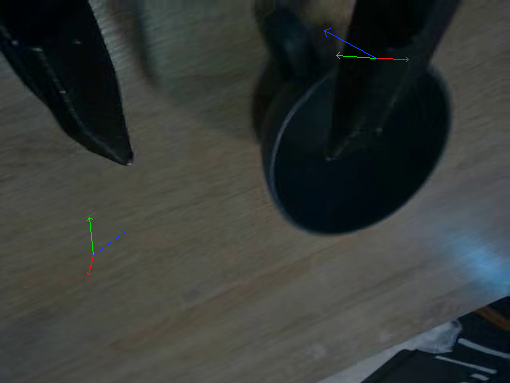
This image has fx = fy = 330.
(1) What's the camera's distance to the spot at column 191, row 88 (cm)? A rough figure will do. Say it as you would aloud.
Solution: Seventeen centimetres.
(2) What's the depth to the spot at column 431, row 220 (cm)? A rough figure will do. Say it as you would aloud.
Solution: Twenty-eight centimetres.
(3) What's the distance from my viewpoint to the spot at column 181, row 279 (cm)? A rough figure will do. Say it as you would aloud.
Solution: Twenty-three centimetres.
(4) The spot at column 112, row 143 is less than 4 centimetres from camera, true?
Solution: No.
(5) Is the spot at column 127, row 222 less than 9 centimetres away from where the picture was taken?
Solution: No.
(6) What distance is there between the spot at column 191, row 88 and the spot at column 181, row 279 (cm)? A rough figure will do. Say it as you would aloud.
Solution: Thirteen centimetres.
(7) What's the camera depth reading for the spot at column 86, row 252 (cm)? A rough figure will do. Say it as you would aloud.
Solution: Twenty centimetres.
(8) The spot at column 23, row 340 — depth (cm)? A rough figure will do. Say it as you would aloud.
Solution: Twenty-two centimetres.
